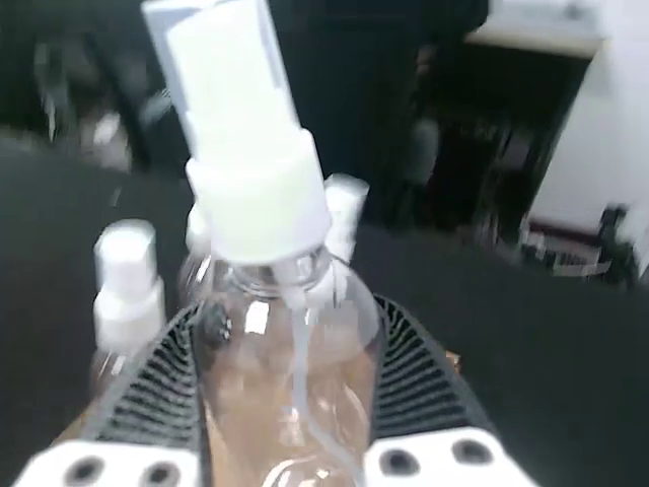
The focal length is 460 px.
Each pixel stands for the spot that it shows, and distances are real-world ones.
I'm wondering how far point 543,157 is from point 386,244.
4.1ft.

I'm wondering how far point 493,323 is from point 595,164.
4.6ft.

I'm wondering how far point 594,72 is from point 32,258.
5.1ft.

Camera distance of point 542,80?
4.5ft.

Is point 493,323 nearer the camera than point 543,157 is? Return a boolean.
True

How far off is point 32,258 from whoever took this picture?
1.2ft.

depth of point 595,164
4.8ft.

